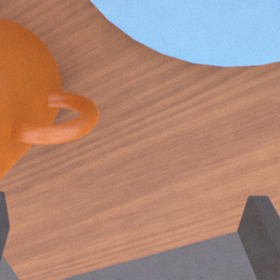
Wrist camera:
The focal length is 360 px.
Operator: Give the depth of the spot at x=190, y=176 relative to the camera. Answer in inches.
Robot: 10.4 inches
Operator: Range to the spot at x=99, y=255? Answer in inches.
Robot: 12.0 inches
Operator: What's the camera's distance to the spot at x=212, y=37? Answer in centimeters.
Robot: 21.2 centimeters
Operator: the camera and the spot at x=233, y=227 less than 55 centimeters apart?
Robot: yes
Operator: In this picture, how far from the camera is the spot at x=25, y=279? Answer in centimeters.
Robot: 32.6 centimeters
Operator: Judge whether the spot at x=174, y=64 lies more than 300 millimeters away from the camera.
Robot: no
